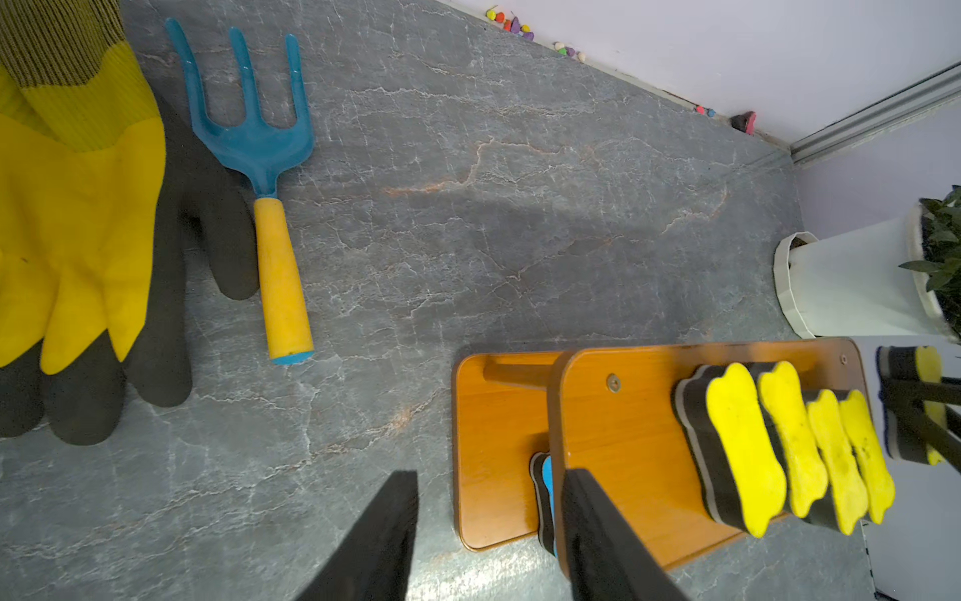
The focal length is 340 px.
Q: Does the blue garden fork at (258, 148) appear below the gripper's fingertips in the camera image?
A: No
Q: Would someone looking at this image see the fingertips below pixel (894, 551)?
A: No
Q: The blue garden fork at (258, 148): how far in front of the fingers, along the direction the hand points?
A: Approximately 7.3 in
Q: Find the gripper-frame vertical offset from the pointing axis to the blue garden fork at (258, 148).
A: Up 2.7 in
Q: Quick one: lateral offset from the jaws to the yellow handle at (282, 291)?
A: Left 5.0 in
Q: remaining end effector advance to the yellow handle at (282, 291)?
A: Approximately 5.1 in
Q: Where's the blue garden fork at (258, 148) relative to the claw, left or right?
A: Left
